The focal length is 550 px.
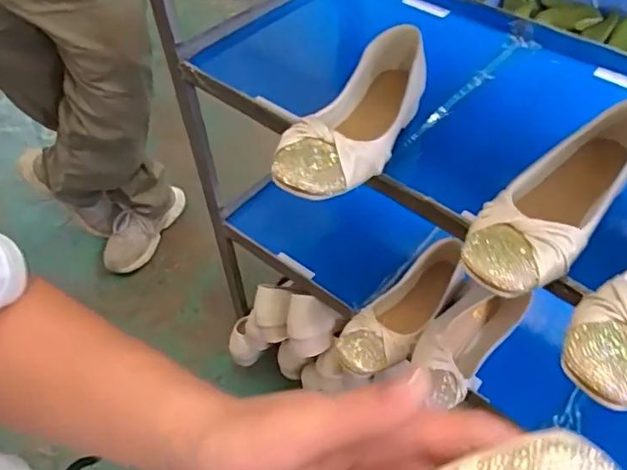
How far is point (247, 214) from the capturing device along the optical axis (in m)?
0.920

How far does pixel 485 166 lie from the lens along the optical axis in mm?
615

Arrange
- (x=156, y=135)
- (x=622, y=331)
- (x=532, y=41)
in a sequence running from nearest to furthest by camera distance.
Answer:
(x=622, y=331)
(x=532, y=41)
(x=156, y=135)

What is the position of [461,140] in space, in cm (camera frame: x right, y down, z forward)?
(16.8, -10.7, 61.2)

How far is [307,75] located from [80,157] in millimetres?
484

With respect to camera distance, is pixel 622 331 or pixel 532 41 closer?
pixel 622 331

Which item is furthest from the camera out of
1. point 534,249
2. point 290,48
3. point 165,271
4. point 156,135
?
point 156,135

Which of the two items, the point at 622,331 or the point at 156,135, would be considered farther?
the point at 156,135

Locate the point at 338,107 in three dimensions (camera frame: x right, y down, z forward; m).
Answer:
(0.026, -0.127, 0.552)

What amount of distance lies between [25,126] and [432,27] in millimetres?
1276

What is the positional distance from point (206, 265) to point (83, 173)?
32.9 cm

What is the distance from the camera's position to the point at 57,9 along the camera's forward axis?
84.8 centimetres

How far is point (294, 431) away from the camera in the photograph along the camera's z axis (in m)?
0.226

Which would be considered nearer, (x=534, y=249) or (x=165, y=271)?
(x=534, y=249)

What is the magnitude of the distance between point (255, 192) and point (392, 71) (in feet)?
1.254

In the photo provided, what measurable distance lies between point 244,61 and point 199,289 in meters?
0.620

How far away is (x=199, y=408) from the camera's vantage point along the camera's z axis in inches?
11.05

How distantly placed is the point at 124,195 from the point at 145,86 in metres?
0.414

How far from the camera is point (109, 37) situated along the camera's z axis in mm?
882

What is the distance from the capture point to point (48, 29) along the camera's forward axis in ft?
2.831

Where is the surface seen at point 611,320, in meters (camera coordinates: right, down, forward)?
(0.206, 0.059, 0.366)

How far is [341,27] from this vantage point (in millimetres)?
833

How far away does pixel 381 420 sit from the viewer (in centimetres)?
21.0
